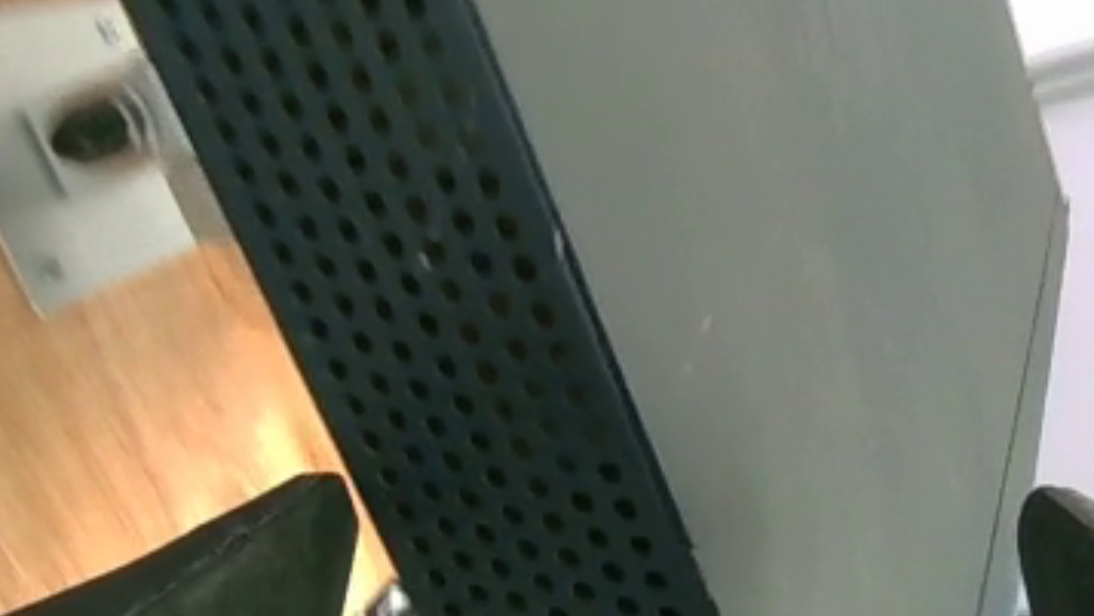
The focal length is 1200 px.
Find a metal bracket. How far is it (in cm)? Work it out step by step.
Location: (87, 216)
Edges: (1, 8), (134, 274)
Size in pixels = sqrt((134 - 1)^2 + (274 - 8)^2) = 297 px
True size: about 10.2 cm
Distance = focal length * true size / size in pixels = 1200 * 10.2 / 297 = 41.2 cm
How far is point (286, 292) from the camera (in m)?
0.141
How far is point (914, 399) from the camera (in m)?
0.240
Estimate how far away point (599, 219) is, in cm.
13.4
